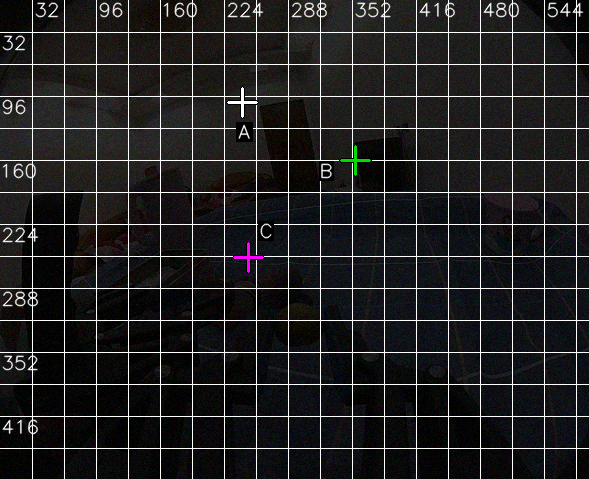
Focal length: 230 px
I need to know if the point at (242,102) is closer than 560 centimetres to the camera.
yes
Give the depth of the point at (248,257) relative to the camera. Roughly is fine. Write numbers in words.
forty-one centimetres
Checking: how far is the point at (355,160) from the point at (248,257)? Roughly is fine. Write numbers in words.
two hundred twenty-five centimetres
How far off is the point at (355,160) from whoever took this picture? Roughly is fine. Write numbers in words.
two hundred twenty-eight centimetres
